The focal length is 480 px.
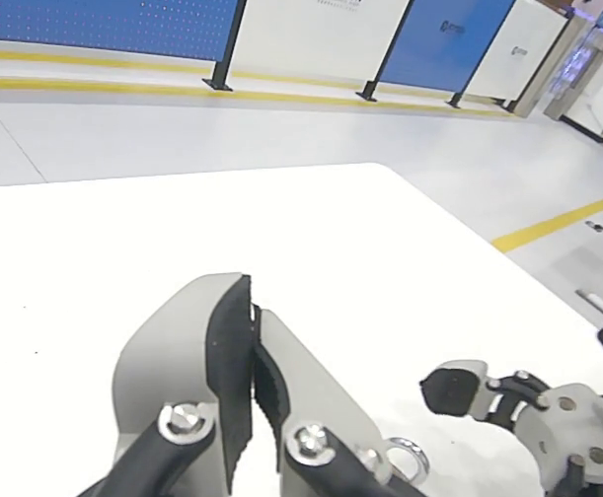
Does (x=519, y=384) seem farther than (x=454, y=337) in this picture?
No

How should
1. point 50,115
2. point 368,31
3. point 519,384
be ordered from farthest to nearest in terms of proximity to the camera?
point 368,31, point 50,115, point 519,384

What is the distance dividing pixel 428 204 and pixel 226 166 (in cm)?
136.7

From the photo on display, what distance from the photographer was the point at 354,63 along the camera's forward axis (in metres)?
3.550

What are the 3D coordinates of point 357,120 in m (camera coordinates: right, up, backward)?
(0.351, 0.799, -3.155)

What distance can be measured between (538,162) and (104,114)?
3460 millimetres

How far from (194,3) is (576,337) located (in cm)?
239.0

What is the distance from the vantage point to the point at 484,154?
12.006 ft

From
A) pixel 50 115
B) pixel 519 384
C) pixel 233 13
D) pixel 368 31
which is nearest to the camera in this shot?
pixel 519 384

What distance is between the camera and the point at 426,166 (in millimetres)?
3020

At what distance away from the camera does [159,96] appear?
230.6 cm

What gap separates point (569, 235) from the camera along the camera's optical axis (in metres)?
3.025

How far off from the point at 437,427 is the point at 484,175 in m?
3.128

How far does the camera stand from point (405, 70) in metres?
3.997

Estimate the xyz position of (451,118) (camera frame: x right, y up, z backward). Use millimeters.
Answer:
(1208, 1037, -4066)

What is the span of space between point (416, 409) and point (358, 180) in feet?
1.453

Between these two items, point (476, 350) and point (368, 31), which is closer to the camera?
point (476, 350)

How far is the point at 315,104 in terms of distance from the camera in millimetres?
3076

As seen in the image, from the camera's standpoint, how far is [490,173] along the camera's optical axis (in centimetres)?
339.6

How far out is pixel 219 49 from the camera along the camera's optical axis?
2686 mm

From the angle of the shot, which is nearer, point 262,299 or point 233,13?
point 262,299

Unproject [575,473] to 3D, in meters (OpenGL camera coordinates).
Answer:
(0.172, -0.139, -0.283)

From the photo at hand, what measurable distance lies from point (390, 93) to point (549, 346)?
3.764 metres
